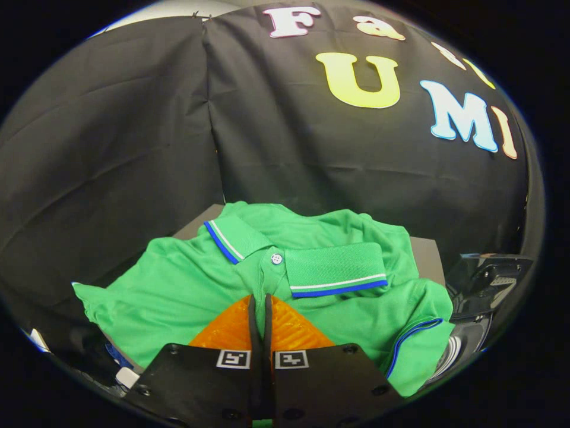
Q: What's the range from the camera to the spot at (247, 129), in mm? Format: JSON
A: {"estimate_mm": 707}
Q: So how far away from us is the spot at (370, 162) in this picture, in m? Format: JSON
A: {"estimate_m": 0.680}
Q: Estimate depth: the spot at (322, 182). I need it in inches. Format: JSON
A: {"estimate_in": 31.0}
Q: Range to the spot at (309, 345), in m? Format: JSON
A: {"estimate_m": 0.074}
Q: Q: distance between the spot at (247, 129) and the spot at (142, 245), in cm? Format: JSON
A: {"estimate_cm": 65.4}
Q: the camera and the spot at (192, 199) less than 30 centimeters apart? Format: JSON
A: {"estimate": false}
